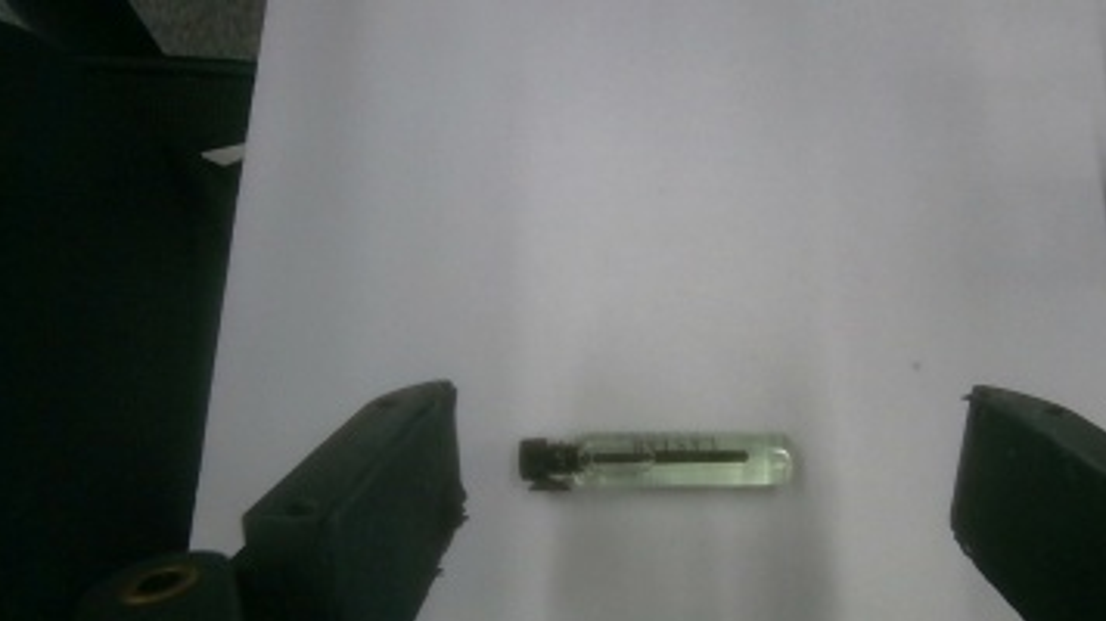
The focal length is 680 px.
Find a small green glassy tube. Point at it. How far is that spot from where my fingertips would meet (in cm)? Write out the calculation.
Where the fingertips would meet: at (698, 411), depth ≈ 11.2 cm
Small green glassy tube: at (607, 457), depth ≈ 13.1 cm
Forward = object depth - fingertip depth = 13.1 - 11.2 = 1.9 cm
Right of the fingertips ≈ -1.6 cm
Down from the fingertips ≈ 1.0 cm
Total distance = √(forward² + right² + down²) = √(1.9² + (-1.6)² + 1.0²) = 2.7 cm
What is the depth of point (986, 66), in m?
0.16
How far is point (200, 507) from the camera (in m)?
0.13
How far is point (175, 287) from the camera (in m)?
0.20
